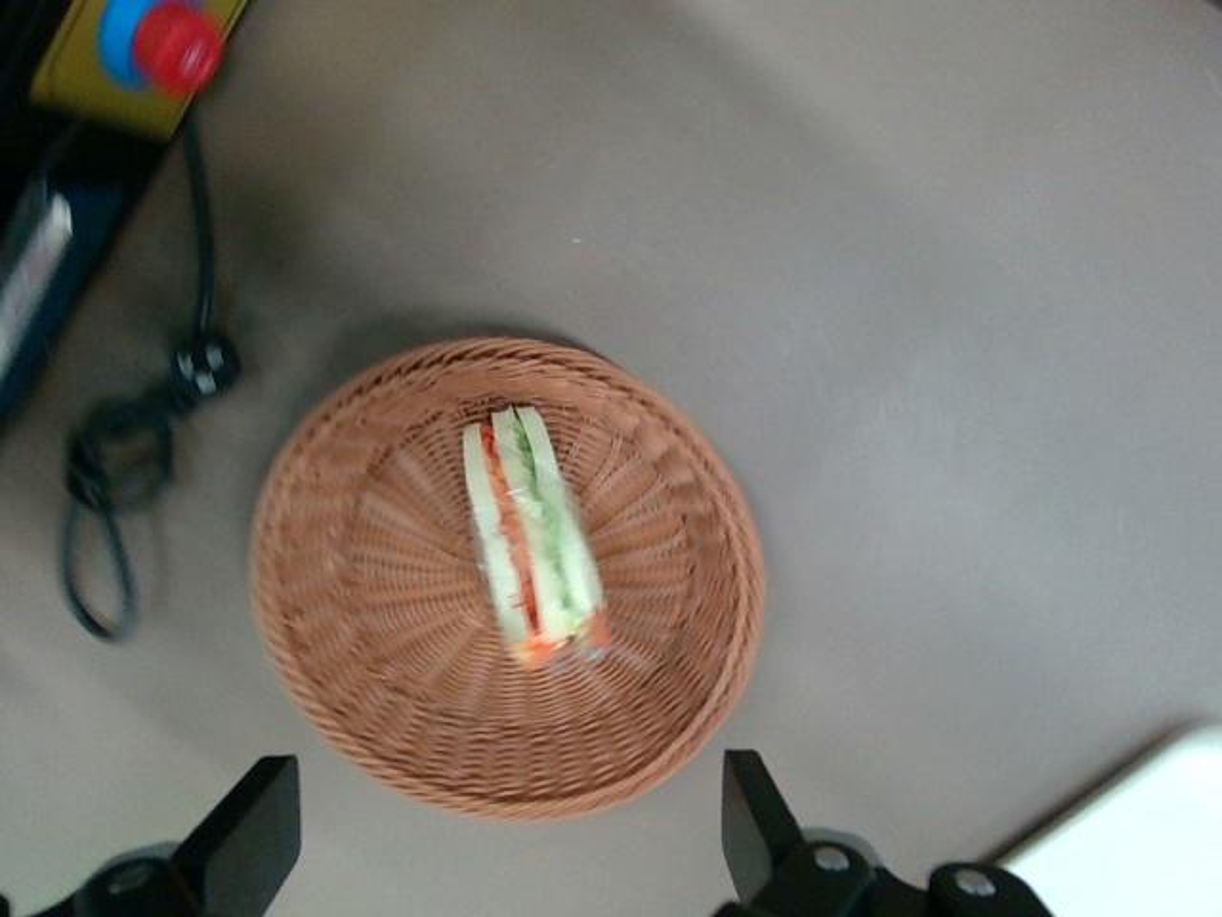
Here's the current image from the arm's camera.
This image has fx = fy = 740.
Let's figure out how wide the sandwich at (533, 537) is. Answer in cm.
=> Close to 5.1 cm.
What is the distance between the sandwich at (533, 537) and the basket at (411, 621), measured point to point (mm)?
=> Just about 147 mm.
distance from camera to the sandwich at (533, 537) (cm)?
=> Its depth is about 37.2 cm.
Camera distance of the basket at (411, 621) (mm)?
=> I'd estimate 470 mm.
